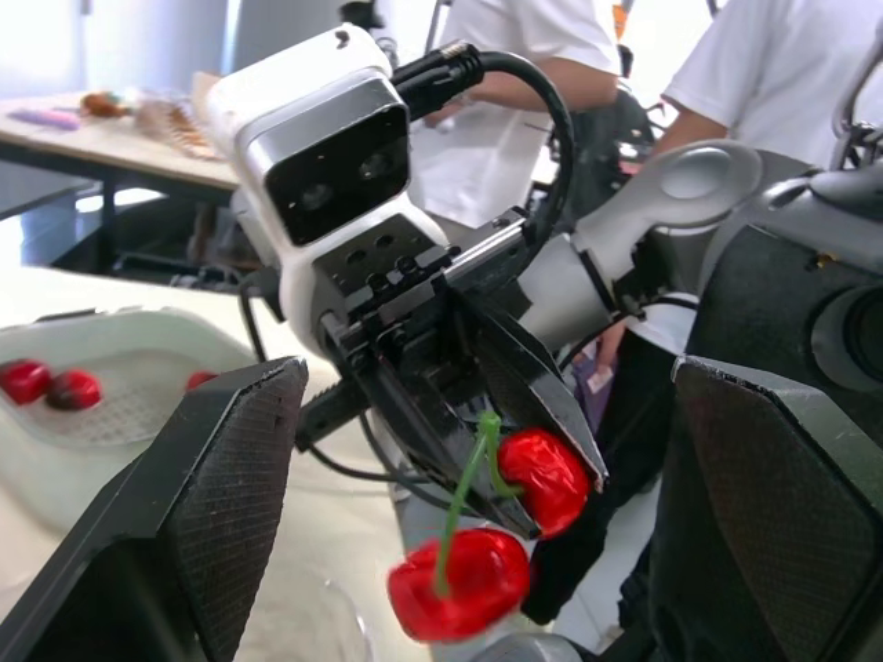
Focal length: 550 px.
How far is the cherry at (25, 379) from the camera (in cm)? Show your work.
Physical size ≈ 2.7 cm
Edge pixels: (25, 360), (25, 403)
Apparent size = 403 - 360 = 43 px
Distance = focal length · physical size / apparent size = 550 · 2.7 / 43 = 34.5 cm
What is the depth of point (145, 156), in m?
1.07
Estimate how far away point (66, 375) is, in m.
0.35
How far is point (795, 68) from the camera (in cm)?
79.6
